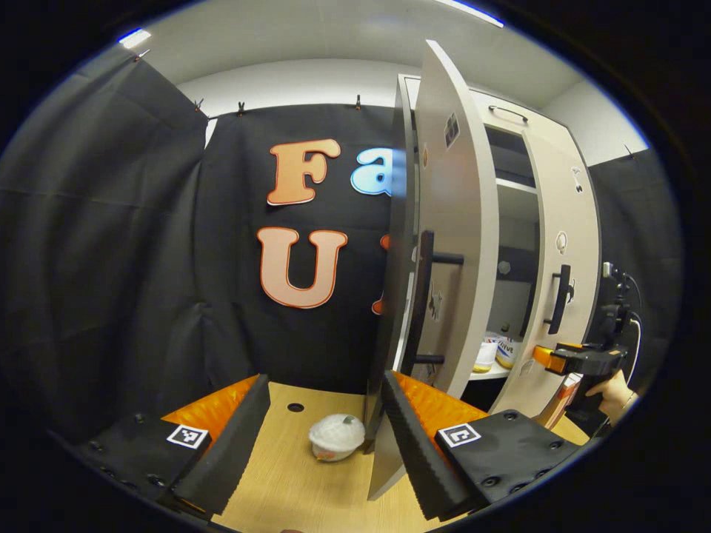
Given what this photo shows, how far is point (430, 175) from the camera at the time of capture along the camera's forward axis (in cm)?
32.3

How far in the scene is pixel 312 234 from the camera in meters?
0.80

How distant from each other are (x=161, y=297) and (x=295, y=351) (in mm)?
530

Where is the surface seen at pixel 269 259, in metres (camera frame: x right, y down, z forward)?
(-0.305, -0.029, 0.799)

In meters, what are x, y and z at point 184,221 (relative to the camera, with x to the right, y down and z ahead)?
(-0.586, -0.182, 0.650)

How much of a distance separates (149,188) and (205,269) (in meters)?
0.39

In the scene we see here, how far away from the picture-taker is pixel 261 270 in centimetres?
80.2

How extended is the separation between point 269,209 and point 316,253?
256 mm

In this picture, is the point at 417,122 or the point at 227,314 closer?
the point at 417,122

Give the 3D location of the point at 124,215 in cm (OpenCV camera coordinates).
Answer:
(-63.6, -17.0, 40.9)

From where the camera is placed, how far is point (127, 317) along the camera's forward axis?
0.43m

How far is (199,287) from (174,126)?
0.73 meters

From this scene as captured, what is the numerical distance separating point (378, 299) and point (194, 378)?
77.5cm

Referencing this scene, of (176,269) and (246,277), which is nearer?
(176,269)

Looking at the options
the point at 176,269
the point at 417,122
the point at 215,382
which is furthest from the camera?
the point at 215,382

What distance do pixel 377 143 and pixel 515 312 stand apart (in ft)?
2.93

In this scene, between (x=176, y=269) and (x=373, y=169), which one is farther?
(x=373, y=169)

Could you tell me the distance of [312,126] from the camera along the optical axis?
2.695 feet

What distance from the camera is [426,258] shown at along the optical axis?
0.18 m

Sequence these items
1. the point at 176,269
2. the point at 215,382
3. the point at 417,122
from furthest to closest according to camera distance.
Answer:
the point at 215,382 > the point at 176,269 > the point at 417,122

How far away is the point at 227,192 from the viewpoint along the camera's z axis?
770 mm

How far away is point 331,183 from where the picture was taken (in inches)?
31.73

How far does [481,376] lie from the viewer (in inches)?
17.09
